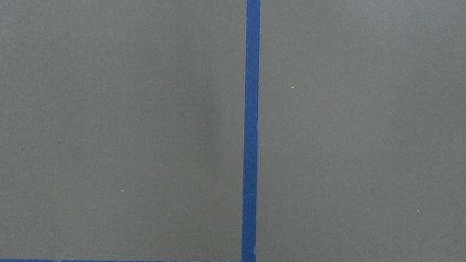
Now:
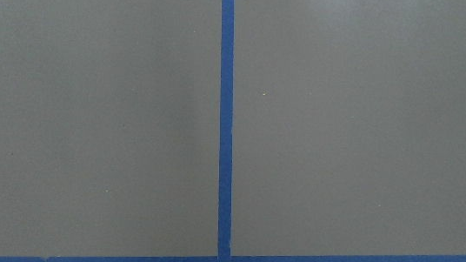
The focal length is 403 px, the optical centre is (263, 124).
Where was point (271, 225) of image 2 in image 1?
[300, 230]
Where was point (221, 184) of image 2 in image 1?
[245, 184]
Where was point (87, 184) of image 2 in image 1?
[102, 183]
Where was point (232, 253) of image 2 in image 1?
[257, 260]
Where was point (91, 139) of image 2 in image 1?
[106, 135]
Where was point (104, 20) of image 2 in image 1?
[120, 5]
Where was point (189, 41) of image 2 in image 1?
[211, 29]
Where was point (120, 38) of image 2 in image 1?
[137, 25]
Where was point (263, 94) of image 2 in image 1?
[292, 87]
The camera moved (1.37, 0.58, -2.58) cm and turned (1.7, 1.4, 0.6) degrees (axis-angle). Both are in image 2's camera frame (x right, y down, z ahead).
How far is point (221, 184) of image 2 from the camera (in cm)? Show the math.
Same point in image 1: (245, 184)
Lens distortion: small
Without the rotation = (245, 184) rotated by (-1.7, -1.4, -0.6) degrees = (236, 197)
Parallax in x = 236 − 221 = 15 px
Pixels from centre = 236 − 263 = -27 px
Depth = (focal length × move right − pixels from centre × move ahead) / parallax = (403 × 1.37 − (-27) × (-2.58)) / 15 = (552.11 − 69.66) / 15 = 482.45 / 15 = 32.2 cm
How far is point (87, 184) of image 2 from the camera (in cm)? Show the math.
Same point in image 1: (102, 183)
Lens distortion: small
Without the rotation = (102, 183) rotated by (-1.7, -1.4, -0.6) degrees = (90, 198)
Parallax in y = 198 − 184 = 14 px
Pixels from centre = 198 − 124 = 74 px
Depth = (focal length × move down − pixels from centre × move ahead) / parallax = (403 × 0.58 − 74 × (-2.58)) / 14 = (233.74 − (-190.92)) / 14 = 424.66 / 14 = 30.3 cm
